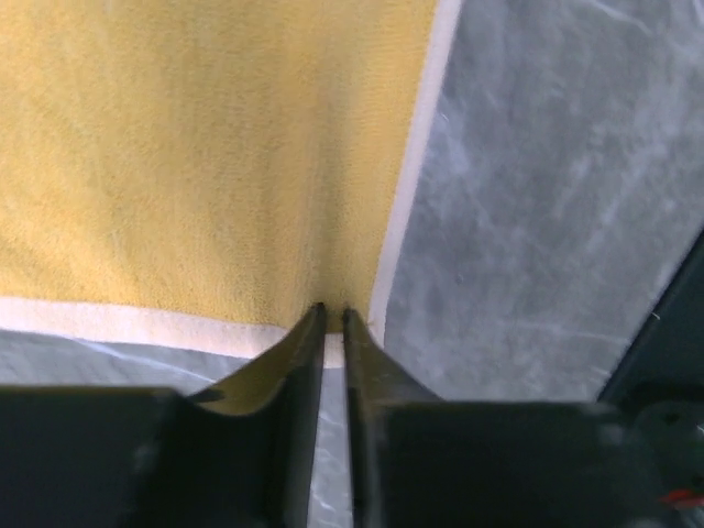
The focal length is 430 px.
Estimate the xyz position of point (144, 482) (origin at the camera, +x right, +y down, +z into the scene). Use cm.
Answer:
(-1.6, 1.6, 3.2)

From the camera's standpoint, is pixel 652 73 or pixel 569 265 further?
pixel 569 265

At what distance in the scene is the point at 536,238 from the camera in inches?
5.70

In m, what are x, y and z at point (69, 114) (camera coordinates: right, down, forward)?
(-0.075, -0.041, 0.114)

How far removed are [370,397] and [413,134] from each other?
80mm

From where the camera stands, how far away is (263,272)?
0.466ft

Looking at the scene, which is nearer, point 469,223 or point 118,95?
point 118,95

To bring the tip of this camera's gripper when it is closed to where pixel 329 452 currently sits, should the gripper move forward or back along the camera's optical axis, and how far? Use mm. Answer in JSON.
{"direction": "forward", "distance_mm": 41}

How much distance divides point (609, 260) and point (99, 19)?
17.1 centimetres

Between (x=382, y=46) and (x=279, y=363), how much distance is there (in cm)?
8.4

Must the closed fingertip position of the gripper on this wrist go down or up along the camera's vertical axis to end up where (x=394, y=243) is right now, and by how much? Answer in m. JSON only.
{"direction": "up", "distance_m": 0.025}

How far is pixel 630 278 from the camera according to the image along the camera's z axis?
0.157 m

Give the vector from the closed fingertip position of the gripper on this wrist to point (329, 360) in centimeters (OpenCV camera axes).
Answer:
(-0.2, 1.8, 1.4)

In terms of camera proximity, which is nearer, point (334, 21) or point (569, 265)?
point (334, 21)

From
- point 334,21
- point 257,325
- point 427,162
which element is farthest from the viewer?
point 257,325

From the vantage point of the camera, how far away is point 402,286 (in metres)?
0.150

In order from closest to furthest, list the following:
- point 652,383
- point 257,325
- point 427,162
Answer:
point 427,162
point 257,325
point 652,383

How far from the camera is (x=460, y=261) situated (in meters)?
0.147

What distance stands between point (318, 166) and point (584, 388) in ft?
0.490

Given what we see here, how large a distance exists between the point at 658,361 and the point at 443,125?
13.9 cm

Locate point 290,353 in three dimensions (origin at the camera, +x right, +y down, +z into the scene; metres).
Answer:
(-0.014, 0.020, 0.101)

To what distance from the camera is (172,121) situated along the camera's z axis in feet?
0.386

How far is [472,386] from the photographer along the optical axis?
0.583 feet

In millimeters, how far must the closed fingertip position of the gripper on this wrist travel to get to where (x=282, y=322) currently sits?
18

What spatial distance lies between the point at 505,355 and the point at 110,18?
16.8 cm

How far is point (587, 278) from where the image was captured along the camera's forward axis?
15.5cm

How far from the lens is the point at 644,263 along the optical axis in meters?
0.154
